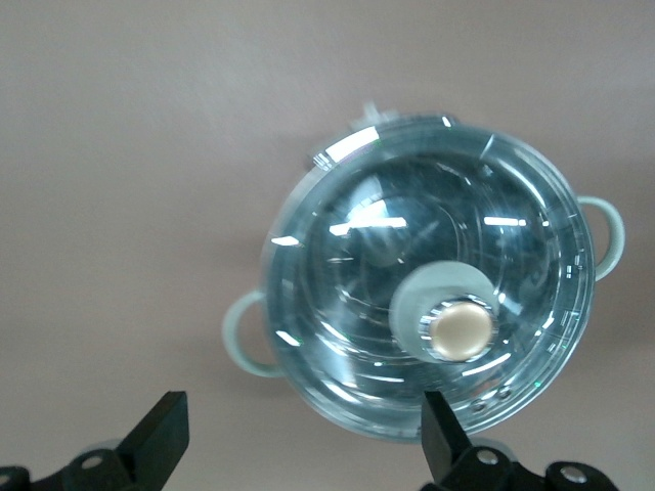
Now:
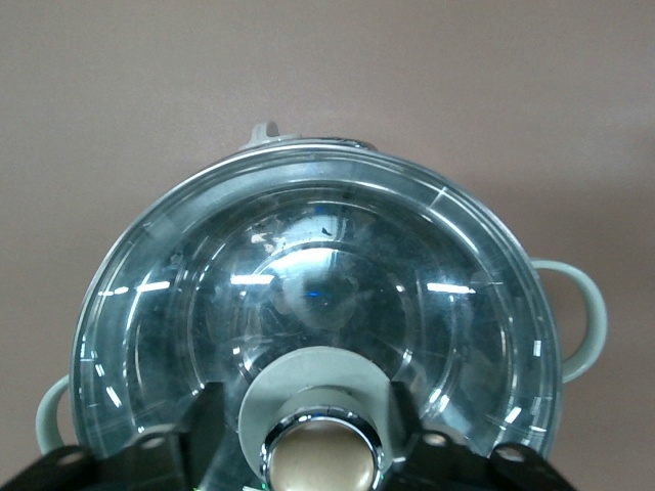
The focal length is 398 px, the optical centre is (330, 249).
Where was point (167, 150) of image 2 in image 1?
[262, 124]
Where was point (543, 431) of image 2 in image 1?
[580, 312]
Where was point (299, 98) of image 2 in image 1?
[370, 74]
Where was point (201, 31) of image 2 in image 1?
[287, 19]
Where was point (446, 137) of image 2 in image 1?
[490, 99]
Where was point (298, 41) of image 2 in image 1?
[368, 24]
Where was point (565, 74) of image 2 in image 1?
[587, 39]
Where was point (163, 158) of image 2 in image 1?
[259, 131]
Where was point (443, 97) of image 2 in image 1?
[488, 66]
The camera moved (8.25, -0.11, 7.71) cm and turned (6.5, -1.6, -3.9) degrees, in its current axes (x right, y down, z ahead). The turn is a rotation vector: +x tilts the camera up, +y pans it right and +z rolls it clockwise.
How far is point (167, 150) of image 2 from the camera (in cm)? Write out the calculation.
In image 1: (262, 124)
Lens distortion: small
With the camera's turn undone = (262, 124) rotated by (-6.5, 1.6, 3.9) degrees = (282, 169)
Shift in x = 282 - 167 = 115 px
Pixels from centre = 282 - 330 = -48 px
Depth = (focal length * move right - pixels from centre * move ahead) / shift = (398 * 8.25 - (-48) * 7.71) / 115 = (3283.5 - (-370.08)) / 115 = 3653.58 / 115 = 31.8 cm
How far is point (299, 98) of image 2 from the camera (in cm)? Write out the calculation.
In image 1: (370, 74)
Lens distortion: small
With the camera's turn undone = (370, 74) rotated by (-6.5, 1.6, 3.9) degrees = (389, 128)
Shift in x = 389 - 299 = 90 px
Pixels from centre = 389 - 330 = 59 px
Depth = (focal length * move right - pixels from centre * move ahead) / shift = (398 * 8.25 - 59 * 7.71) / 90 = (3283.5 - 454.89) / 90 = 2828.61 / 90 = 31.4 cm
